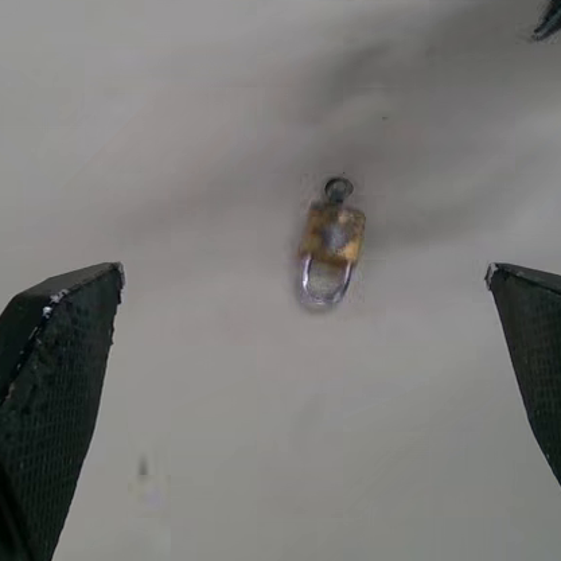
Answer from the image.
* **the brass padlock located at (x=332, y=234) physical width (mm):** 22
* **the brass padlock located at (x=332, y=234) camera distance (mm):** 208
